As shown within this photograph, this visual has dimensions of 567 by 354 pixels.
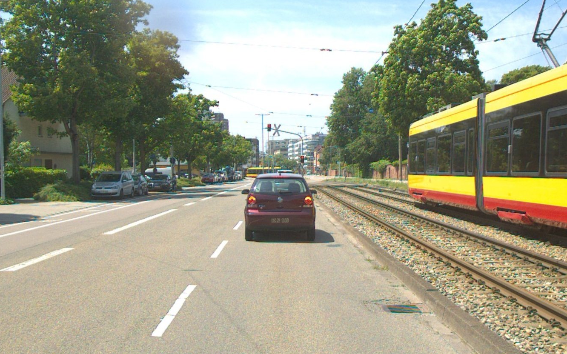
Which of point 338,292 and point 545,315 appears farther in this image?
point 338,292

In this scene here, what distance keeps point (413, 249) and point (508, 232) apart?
4381mm

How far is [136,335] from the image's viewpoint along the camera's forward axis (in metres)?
6.43

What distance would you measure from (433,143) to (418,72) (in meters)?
47.1

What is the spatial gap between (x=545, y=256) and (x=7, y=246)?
1095 centimetres

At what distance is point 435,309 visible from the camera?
7.97 meters

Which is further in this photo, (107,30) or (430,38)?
(430,38)

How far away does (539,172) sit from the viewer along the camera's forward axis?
1434cm

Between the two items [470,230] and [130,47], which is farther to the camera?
[130,47]

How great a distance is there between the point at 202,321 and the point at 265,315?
28.1 inches

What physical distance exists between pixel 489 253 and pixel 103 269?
7.17 metres

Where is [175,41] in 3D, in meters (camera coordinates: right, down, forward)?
(-8.74, -10.43, 55.59)

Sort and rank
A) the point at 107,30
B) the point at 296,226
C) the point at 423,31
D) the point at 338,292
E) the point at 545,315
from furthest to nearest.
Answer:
the point at 423,31 → the point at 107,30 → the point at 296,226 → the point at 338,292 → the point at 545,315

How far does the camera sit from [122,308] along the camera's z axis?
787 cm

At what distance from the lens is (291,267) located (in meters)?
11.1

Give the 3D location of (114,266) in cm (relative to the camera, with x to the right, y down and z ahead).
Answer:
(-276, 140, 1126)

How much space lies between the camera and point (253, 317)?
7.30 meters

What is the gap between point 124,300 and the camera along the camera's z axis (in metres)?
8.32

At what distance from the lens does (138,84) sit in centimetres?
5532

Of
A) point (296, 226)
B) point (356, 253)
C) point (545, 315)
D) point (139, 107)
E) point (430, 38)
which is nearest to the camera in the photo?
point (545, 315)

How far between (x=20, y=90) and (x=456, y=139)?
107ft

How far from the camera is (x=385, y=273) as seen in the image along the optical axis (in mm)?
10769

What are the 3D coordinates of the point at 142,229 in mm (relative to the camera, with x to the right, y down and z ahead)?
(-3738, 1324, 18230)
